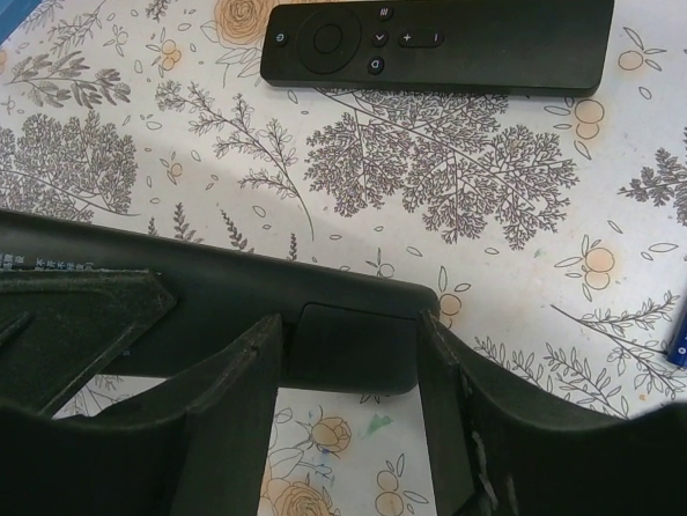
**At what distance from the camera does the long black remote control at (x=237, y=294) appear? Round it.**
About 15 cm from the camera.

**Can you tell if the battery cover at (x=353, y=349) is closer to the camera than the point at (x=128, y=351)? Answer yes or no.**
no

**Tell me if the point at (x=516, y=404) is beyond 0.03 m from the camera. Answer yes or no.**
yes

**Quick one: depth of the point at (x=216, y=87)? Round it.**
That's 24 cm.

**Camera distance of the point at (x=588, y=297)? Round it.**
The depth is 17 cm.

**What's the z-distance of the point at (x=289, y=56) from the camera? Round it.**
About 22 cm from the camera.

